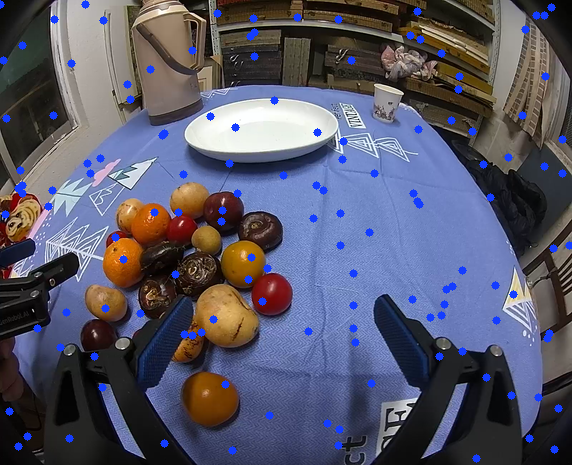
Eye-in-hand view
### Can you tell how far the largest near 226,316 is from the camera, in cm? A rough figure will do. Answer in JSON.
{"answer_cm": 13}

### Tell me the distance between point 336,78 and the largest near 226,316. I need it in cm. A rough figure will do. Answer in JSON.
{"answer_cm": 146}

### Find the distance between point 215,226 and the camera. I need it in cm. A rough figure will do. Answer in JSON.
{"answer_cm": 21}

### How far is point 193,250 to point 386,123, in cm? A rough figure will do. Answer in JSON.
{"answer_cm": 49}

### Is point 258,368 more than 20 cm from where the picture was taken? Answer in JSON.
{"answer": false}

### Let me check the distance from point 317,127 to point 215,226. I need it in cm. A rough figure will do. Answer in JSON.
{"answer_cm": 27}

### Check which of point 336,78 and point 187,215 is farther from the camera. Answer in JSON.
{"answer": "point 336,78"}

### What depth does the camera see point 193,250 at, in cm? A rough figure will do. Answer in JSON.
{"answer_cm": 21}

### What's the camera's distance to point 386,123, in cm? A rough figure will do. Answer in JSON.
{"answer_cm": 43}

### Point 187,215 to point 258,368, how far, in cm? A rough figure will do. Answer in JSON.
{"answer_cm": 16}

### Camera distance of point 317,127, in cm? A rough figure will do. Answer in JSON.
{"answer_cm": 36}

